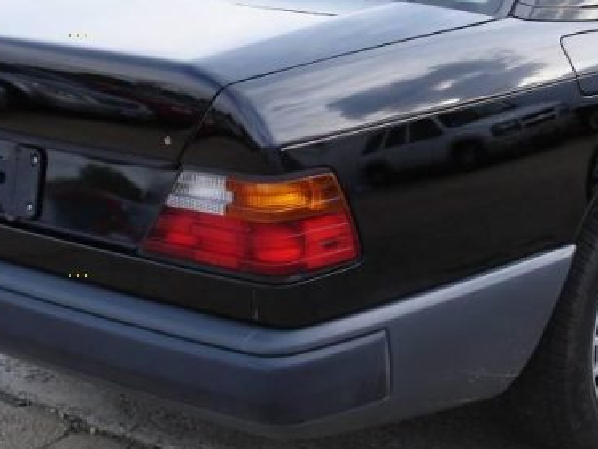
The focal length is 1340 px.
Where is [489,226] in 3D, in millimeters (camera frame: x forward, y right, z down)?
(2886, 414, 5)

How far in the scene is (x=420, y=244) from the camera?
2764 millimetres

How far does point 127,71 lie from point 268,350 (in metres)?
0.64

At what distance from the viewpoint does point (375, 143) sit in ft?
8.82

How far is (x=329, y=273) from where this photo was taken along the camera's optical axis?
2653 millimetres

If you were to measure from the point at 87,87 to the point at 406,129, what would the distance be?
2.17 feet

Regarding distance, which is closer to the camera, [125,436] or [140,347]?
[140,347]

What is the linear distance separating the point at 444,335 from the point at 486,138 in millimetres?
433

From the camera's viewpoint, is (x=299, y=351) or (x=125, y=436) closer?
(x=299, y=351)

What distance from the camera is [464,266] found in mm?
2851

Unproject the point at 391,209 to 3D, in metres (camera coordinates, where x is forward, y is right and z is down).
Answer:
(2.71, 0.19, -0.03)

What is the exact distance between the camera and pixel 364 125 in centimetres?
268

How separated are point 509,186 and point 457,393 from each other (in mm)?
471

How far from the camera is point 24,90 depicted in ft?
9.45

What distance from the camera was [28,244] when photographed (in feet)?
9.77

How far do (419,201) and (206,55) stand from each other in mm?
529

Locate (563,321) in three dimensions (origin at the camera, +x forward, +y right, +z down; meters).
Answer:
(3.13, 0.62, 0.23)

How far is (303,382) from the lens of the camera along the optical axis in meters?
2.63

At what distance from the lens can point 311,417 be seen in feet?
8.76

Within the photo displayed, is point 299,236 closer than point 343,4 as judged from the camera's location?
Yes

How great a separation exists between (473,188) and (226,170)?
1.82 ft
